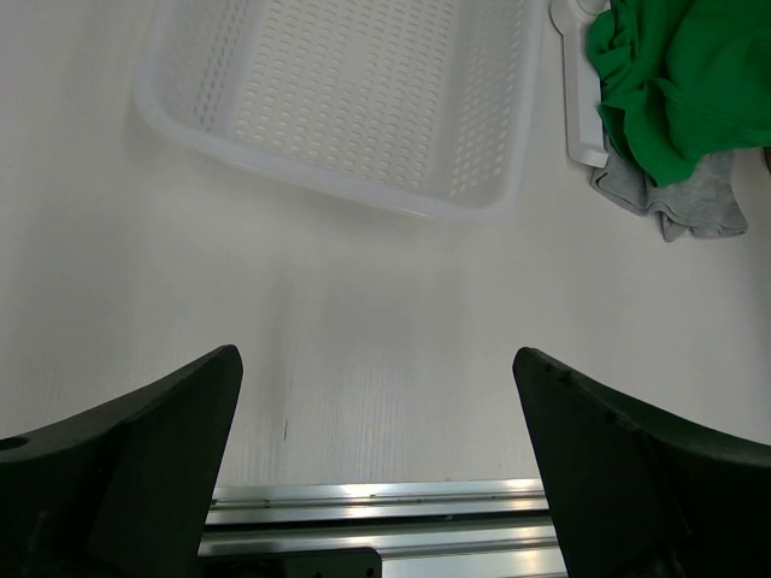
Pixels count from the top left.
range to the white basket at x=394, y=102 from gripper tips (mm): 347
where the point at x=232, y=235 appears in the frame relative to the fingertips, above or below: above
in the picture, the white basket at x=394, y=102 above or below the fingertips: above
